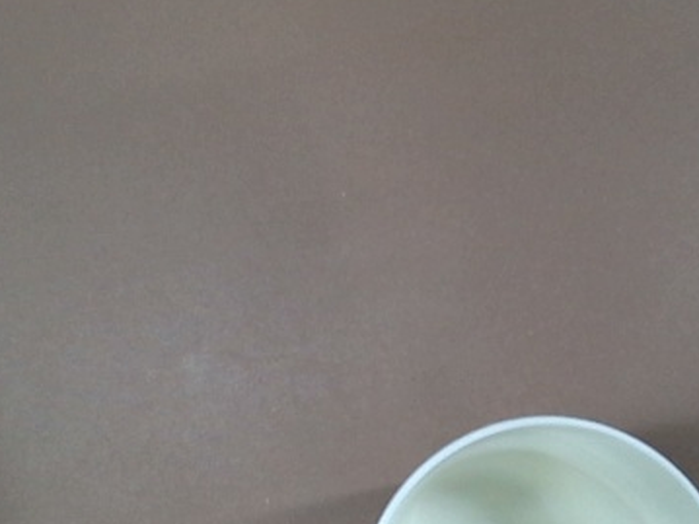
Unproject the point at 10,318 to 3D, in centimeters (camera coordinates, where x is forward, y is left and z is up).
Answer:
(28.9, 12.5, -2.2)

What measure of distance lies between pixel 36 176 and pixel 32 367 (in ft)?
0.236

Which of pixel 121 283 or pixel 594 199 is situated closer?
pixel 594 199

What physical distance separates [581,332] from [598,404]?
2.5cm

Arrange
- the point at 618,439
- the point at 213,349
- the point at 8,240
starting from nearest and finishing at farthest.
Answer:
1. the point at 618,439
2. the point at 213,349
3. the point at 8,240

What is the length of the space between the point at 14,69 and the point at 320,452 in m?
0.189

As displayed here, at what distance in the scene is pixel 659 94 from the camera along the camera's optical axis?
262 mm

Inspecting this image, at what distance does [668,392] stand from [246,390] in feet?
0.476

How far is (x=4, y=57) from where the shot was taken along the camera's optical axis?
0.310m

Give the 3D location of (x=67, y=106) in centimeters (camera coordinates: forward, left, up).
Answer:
(30.1, 10.6, 5.8)

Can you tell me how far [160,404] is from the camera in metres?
0.272

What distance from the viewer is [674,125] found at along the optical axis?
259mm

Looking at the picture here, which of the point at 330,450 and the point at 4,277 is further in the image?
the point at 4,277

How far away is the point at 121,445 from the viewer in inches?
10.69

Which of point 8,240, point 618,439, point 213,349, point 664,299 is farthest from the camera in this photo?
point 8,240

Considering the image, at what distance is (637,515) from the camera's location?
178 mm

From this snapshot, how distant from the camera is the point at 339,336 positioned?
26.5 centimetres

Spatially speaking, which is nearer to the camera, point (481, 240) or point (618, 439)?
point (618, 439)

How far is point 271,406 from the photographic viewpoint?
0.868 feet

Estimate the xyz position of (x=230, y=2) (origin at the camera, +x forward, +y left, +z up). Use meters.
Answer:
(0.298, 0.044, 0.097)

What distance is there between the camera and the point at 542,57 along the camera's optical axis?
0.893 ft

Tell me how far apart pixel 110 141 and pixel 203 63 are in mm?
46

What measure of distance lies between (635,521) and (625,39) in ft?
0.560
